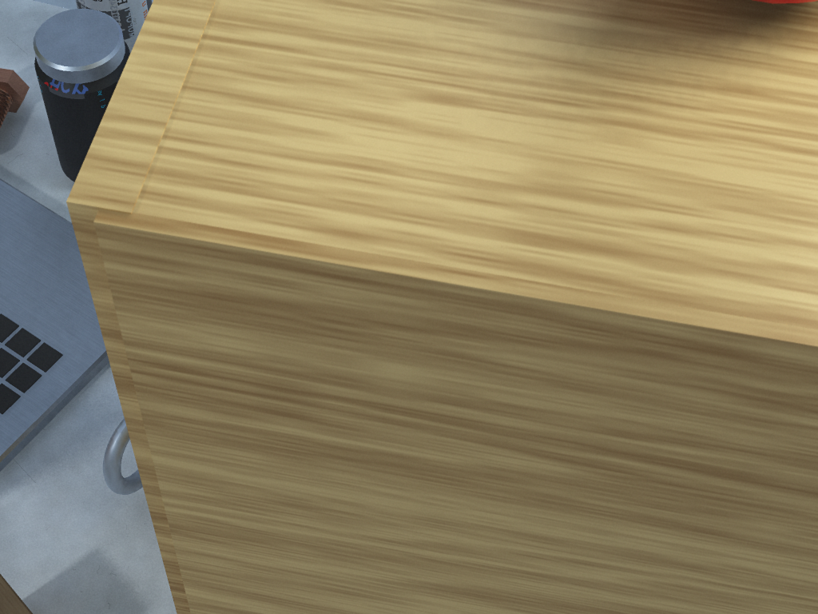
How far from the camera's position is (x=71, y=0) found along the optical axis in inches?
95.44

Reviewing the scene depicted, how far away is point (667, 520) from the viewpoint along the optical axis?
336 millimetres

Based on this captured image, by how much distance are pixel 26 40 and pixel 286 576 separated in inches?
30.00

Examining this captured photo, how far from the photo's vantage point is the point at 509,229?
0.284 meters

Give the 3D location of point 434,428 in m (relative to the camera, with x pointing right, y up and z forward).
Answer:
(0.006, -0.028, 0.322)

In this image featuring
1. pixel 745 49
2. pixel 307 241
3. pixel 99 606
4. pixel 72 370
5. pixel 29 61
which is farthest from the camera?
pixel 29 61

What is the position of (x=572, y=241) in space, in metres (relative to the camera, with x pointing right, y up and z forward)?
(0.033, 0.013, 0.283)

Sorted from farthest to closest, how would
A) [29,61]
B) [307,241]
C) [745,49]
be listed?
[29,61] → [745,49] → [307,241]

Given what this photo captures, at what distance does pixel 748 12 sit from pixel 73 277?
2.214 feet

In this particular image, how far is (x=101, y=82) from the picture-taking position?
0.903m

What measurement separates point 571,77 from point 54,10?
2.807ft

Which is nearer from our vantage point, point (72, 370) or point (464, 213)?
point (464, 213)

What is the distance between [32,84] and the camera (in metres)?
1.041

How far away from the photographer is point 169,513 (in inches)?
15.24

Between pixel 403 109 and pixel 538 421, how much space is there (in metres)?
0.075

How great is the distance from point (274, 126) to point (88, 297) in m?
0.645

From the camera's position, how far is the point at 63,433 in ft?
2.857

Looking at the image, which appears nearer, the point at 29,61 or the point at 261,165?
the point at 261,165

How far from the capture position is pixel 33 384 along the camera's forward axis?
87.7 centimetres

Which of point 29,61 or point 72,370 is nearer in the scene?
point 72,370

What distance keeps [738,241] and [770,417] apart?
3.8 cm

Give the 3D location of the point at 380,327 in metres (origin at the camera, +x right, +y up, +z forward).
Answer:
(-0.006, -0.004, 0.293)

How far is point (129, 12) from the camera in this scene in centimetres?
98.1
